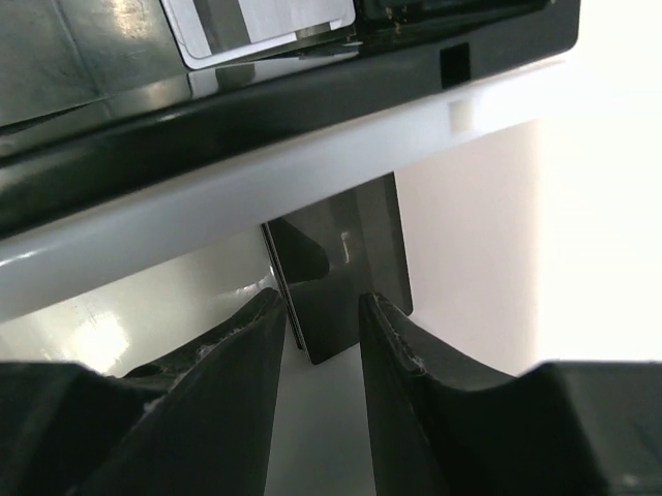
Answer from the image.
Can you tell if pixel (55, 112) is closer to the camera than the dark card at pixel (348, 258)? Answer in JSON.
Answer: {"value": true}
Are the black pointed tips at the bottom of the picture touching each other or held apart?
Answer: The tips are held apart, with a gap between them.
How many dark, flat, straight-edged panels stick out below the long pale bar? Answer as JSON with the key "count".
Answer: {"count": 1}
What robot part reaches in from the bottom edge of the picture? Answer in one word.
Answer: Gripper
What's the z-distance of pixel (282, 253) from the camera in cm? Answer in JSON.
Answer: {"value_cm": 15}
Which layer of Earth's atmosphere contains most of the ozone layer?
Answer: The stratosphere
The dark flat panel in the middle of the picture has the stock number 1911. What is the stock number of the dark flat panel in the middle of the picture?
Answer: Stock number 1911
depth of pixel (234, 224)
Report lengths in cm. Answer in JSON.
Answer: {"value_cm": 7}
